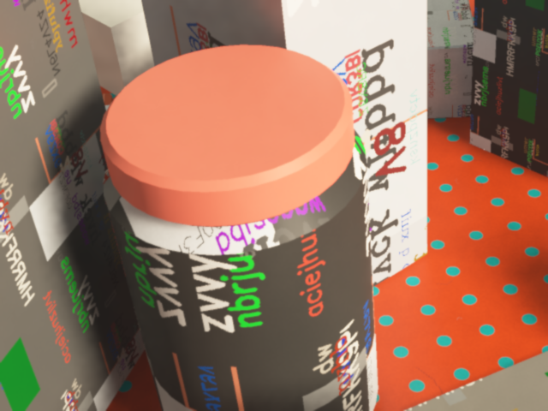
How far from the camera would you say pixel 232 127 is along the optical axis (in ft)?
0.838

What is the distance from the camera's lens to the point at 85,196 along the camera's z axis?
306 mm

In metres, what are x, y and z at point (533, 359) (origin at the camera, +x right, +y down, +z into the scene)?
(0.090, 0.054, 0.340)

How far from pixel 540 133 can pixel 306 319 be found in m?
0.182

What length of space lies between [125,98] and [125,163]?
3.0cm

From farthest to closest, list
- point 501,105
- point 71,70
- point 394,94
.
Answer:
point 501,105
point 394,94
point 71,70

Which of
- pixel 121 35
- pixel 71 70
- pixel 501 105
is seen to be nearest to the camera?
pixel 71 70

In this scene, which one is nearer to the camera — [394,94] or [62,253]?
[62,253]

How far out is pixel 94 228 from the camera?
12.38 inches

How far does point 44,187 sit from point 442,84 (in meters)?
0.222

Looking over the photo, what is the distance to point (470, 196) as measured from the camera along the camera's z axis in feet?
1.354

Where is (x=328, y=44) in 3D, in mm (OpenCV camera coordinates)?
(17, -50, 300)

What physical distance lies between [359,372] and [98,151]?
4.20 inches

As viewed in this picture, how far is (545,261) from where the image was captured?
0.378 meters

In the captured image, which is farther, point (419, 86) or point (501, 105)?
point (501, 105)

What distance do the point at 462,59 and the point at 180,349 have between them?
222 mm

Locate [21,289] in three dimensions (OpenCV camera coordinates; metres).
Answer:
(-0.073, 0.024, 0.282)

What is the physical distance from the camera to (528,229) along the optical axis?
1.291 ft

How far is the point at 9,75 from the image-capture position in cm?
26.1

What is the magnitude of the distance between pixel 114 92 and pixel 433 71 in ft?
0.546

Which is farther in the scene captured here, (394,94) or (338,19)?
(394,94)

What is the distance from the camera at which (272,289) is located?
0.842 ft

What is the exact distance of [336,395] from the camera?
0.295 m
